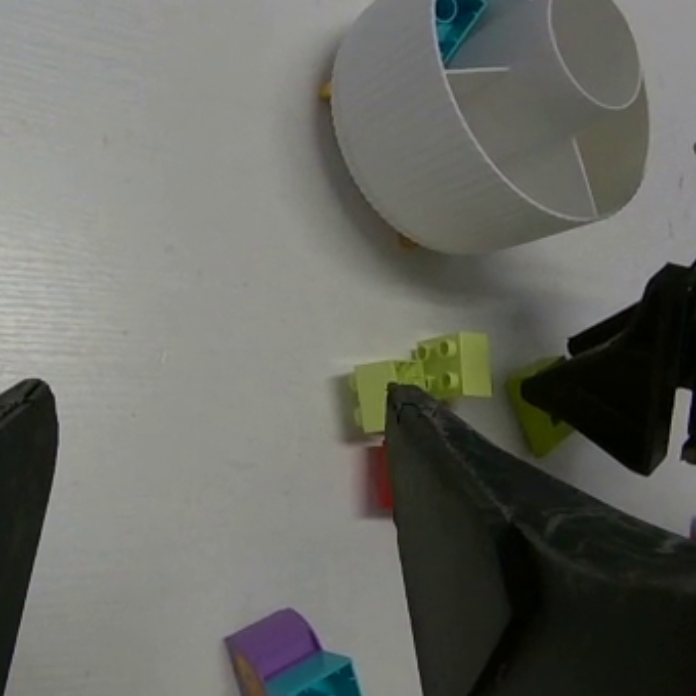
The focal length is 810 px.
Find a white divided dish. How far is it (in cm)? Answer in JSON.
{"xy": [492, 175], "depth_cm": 33.5}
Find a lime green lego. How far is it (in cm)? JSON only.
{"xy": [455, 359], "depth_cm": 39.4}
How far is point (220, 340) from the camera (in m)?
0.361
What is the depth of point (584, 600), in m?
0.061
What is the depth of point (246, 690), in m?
0.329
